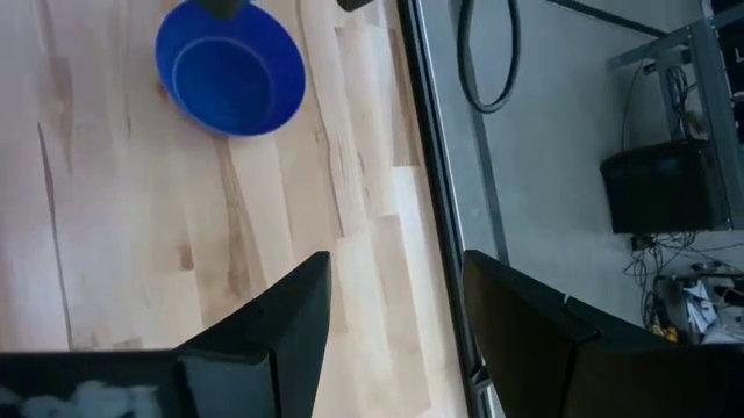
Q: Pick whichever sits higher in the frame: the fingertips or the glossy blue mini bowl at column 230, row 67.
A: the glossy blue mini bowl at column 230, row 67
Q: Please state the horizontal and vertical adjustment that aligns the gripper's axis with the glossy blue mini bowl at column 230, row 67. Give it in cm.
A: 14.3 cm left / 5.5 cm up
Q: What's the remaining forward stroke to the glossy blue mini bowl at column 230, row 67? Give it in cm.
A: 28.0 cm
